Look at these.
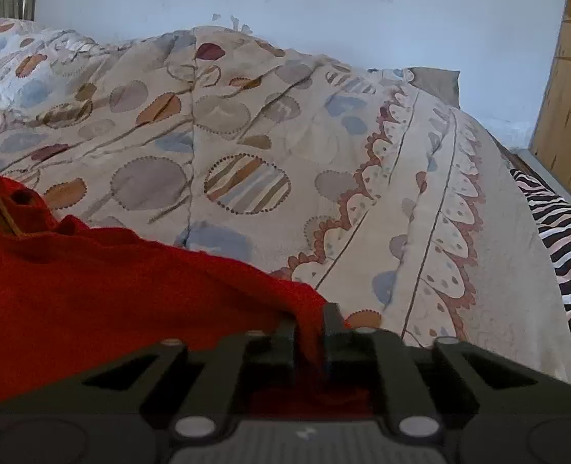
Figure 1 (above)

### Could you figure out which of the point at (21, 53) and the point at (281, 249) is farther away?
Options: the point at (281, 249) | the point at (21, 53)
the point at (21, 53)

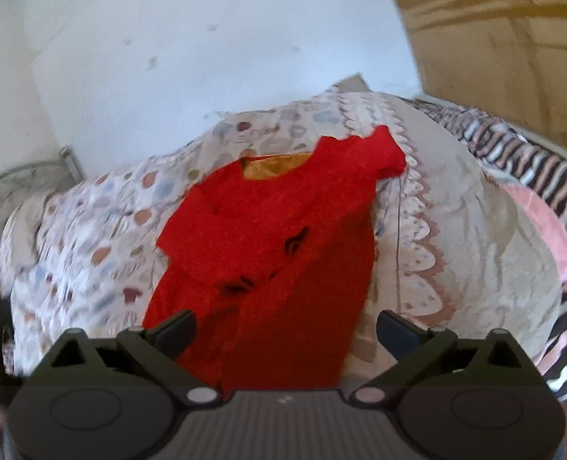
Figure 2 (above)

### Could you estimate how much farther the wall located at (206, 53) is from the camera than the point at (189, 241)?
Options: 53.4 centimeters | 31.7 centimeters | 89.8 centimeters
89.8 centimeters

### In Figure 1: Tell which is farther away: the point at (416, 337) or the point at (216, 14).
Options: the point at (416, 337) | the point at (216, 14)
the point at (216, 14)

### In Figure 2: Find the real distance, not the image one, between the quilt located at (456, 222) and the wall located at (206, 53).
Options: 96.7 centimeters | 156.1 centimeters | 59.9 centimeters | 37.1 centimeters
156.1 centimeters

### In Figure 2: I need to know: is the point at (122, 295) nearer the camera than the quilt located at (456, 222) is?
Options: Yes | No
No

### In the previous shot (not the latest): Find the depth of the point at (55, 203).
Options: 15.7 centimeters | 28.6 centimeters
28.6 centimeters

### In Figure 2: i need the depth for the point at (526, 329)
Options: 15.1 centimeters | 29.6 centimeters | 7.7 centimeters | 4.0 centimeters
15.1 centimeters

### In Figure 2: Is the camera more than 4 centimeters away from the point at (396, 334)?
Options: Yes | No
Yes

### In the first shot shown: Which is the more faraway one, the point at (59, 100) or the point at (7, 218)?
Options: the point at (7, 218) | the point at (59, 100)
the point at (59, 100)

